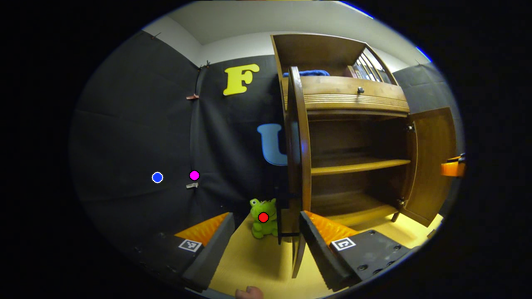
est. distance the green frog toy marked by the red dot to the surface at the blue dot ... 0.587 m
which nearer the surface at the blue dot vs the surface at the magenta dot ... the surface at the blue dot
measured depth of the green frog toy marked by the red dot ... 0.536 m
